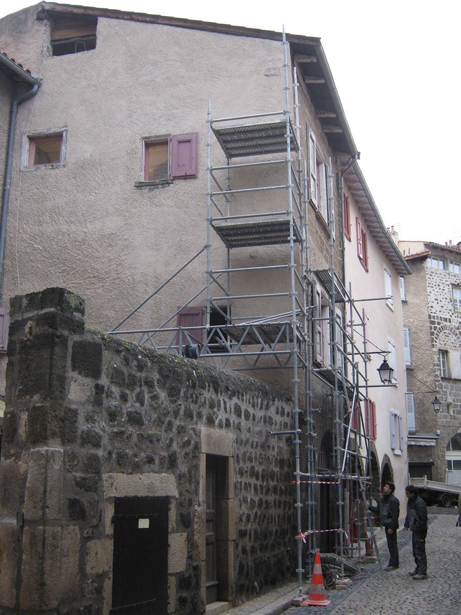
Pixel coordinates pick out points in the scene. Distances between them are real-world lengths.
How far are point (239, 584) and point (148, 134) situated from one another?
25.9 feet

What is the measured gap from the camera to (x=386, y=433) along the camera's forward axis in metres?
19.6

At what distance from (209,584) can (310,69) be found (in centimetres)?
926

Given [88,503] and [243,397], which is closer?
[88,503]

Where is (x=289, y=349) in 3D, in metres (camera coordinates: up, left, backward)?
(-0.61, -0.86, -10.30)

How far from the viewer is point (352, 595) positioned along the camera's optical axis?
28.0 feet

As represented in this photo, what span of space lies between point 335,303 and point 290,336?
71.3 inches

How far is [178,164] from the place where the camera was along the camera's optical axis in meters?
12.1

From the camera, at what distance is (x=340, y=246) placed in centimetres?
1500

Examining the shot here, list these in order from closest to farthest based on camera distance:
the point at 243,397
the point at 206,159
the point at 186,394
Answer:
1. the point at 186,394
2. the point at 243,397
3. the point at 206,159

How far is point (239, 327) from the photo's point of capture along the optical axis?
9.84 meters

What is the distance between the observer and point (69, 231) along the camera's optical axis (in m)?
12.3

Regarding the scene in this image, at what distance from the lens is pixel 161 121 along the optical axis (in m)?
12.5

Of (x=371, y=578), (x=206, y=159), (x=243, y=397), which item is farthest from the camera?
(x=206, y=159)

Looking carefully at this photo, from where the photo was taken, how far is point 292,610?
765 centimetres

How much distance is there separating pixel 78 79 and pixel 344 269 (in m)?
6.60

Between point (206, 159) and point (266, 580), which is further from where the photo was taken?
point (206, 159)

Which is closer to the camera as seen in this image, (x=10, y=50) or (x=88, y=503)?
(x=88, y=503)

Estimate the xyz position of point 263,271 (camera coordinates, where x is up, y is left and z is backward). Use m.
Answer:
(0.57, -0.53, -11.21)

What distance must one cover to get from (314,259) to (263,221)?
7.78 feet

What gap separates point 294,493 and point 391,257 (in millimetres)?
13789

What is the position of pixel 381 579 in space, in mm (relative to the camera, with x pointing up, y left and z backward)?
(-3790, -2100, -9820)

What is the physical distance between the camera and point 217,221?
38.4ft
